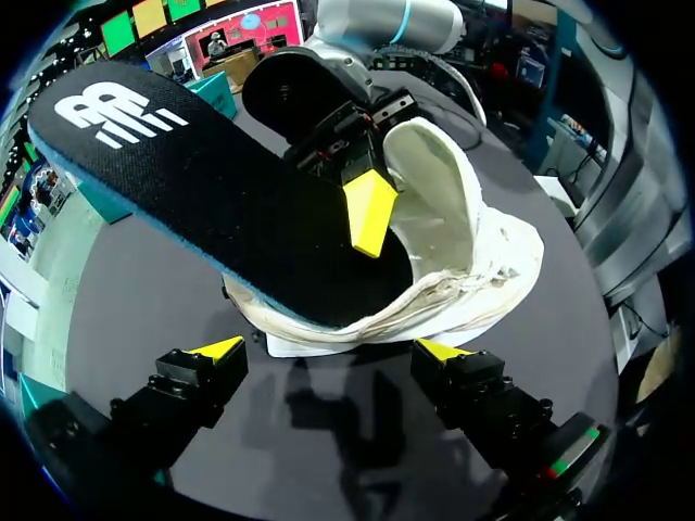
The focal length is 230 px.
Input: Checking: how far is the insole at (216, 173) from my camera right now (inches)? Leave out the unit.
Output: 2.7
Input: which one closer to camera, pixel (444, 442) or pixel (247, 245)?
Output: pixel (247, 245)
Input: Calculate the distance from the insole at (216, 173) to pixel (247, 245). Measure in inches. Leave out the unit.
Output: 1.1
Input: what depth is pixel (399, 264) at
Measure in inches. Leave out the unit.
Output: 5.7
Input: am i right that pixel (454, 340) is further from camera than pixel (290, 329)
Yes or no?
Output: yes
